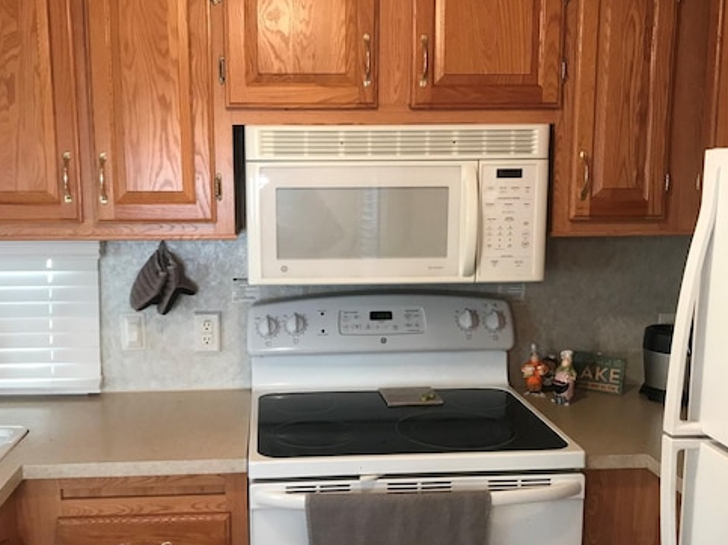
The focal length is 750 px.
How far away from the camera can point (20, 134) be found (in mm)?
1806

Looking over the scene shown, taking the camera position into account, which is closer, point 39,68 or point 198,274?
point 39,68

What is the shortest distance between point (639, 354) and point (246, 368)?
1230 mm

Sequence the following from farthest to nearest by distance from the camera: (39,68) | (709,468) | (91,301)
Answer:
(91,301) > (39,68) > (709,468)

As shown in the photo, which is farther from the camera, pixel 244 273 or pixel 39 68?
pixel 244 273

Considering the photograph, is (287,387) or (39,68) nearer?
(39,68)

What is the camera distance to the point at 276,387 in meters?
2.18

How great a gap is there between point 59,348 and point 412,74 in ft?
4.17

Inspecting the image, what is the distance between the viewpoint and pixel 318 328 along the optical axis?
7.07 feet

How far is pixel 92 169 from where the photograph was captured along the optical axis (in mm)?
1846

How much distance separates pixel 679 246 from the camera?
93.3 inches

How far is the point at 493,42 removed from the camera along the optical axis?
1899 millimetres

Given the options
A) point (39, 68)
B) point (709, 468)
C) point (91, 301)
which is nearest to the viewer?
point (709, 468)

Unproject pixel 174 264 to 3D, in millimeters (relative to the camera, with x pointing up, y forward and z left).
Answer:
(24, 2116, 545)

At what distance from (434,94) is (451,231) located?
34 centimetres

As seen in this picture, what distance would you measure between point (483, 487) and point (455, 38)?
108 centimetres

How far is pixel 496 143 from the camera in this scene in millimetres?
1911

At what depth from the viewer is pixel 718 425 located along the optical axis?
4.29 ft

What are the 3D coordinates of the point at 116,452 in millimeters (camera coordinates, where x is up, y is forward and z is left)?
(-423, 1709, 580)

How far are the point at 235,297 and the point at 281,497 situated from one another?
76 cm

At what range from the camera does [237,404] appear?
6.87 ft

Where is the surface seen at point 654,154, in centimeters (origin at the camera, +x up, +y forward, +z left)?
(30, 198, -74)

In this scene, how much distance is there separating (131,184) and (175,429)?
2.08ft
